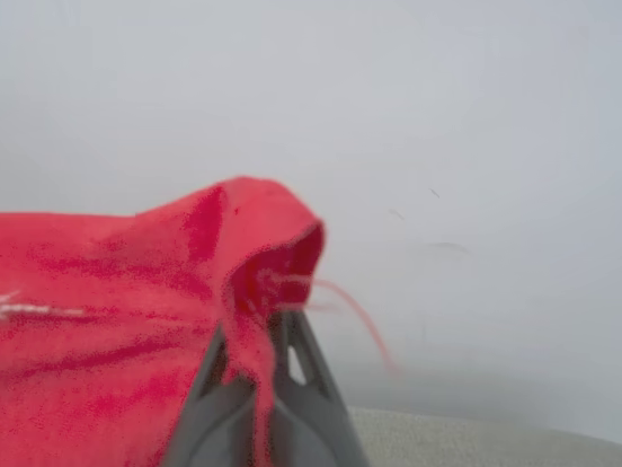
distance from camera to the surface at (547,109)? A rough figure will do. Spell it out.
Answer:
sixteen inches
Of the pale wall located at (554,51) and the surface at (82,190), which lies nearer to the camera?
Answer:
the pale wall located at (554,51)
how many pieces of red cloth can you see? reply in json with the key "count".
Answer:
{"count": 1}
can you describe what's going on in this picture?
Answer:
a piece of bright red fabric is held up by the dark jaws of a gripper at the bottom of the view, with its edge folded over and a loose thread hanging off. behind it is a plain, pale grey background with a few faint marks, and a bit of a greyish surface shows at the lower right.
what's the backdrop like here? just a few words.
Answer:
a plain, pale grey wall
